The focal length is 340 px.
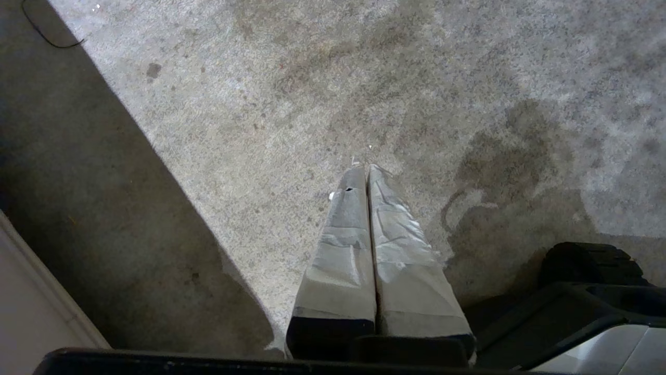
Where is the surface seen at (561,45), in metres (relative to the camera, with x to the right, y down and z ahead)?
(0.322, -0.210, 0.467)

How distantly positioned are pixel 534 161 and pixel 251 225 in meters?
0.444

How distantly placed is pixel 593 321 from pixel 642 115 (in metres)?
0.374

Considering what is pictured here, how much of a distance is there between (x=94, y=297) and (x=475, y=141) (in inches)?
26.39

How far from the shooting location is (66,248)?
1.818ft

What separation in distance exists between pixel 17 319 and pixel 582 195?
28.98 inches

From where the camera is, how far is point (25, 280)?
0.380 m

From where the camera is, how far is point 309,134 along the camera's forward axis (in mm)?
505

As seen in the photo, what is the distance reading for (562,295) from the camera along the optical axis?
12.89 inches

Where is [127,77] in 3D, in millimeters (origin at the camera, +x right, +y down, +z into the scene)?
(-307, -175, 500)

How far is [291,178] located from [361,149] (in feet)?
0.381

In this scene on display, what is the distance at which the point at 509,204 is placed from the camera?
514mm

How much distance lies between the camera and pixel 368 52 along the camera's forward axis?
18.93 inches

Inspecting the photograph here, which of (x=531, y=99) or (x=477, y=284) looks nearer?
(x=531, y=99)

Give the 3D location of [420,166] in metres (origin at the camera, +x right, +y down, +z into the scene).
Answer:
(0.133, -0.041, 0.508)

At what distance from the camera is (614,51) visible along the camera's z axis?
0.466m

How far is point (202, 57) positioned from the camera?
49.1 centimetres

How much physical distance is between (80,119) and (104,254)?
0.220 metres

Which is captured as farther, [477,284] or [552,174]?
[477,284]

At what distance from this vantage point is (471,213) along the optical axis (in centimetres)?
51.9
